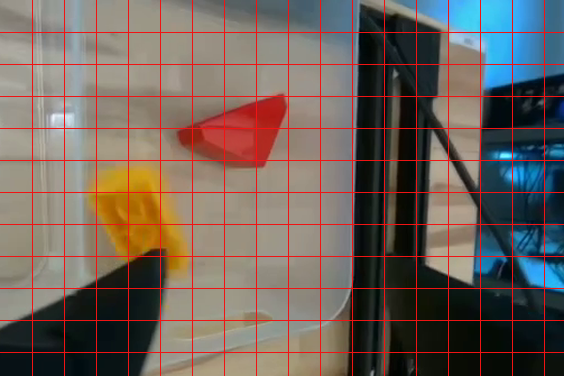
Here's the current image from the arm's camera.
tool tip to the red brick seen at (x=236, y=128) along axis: 11.7 cm
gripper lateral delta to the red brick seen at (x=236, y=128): Left: 1.4 cm
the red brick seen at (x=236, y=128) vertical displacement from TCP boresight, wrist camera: Up: 2.2 cm
